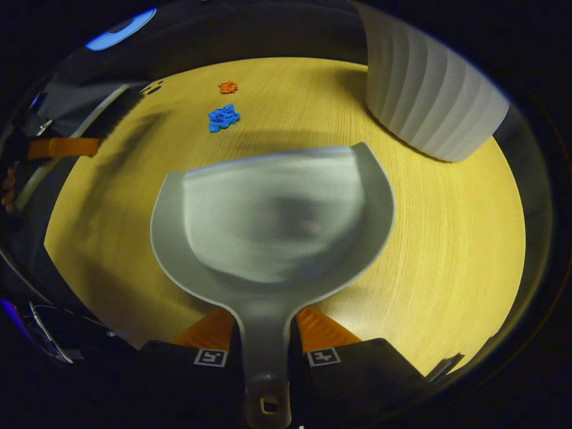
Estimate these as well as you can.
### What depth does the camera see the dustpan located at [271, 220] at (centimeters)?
That's 16.4 cm.

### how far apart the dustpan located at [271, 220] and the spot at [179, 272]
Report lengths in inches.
About 3.6 in, straight-line.

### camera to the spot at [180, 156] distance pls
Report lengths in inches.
That's 8.4 in.

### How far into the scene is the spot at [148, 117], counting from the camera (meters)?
The camera is 0.273 m from the spot at [148, 117].

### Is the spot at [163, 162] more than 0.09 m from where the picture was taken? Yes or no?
yes

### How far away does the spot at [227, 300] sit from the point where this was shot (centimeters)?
Close to 11.4 cm.

